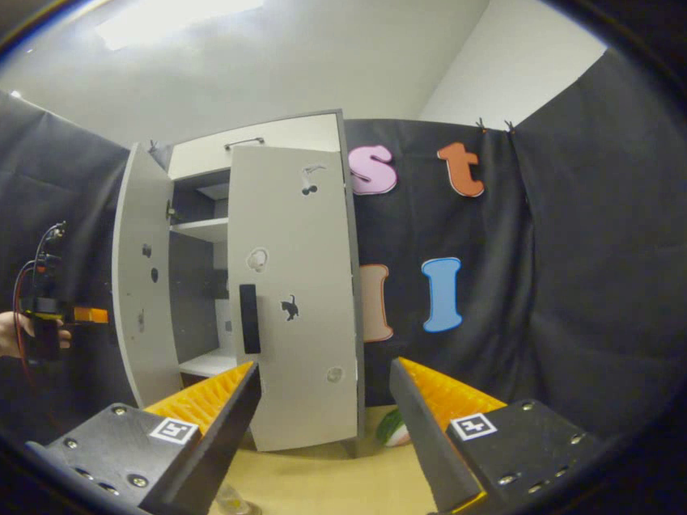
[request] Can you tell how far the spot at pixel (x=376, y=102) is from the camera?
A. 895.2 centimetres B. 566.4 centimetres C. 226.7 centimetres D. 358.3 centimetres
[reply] C
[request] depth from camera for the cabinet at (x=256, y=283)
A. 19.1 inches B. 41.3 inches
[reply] A
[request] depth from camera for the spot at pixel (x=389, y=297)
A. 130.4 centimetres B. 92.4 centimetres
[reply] B
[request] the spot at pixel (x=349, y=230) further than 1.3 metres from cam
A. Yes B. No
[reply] B
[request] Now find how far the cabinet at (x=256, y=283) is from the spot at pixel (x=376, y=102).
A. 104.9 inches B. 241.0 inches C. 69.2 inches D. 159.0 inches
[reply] A
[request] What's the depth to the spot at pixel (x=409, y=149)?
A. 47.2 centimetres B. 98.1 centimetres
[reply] B
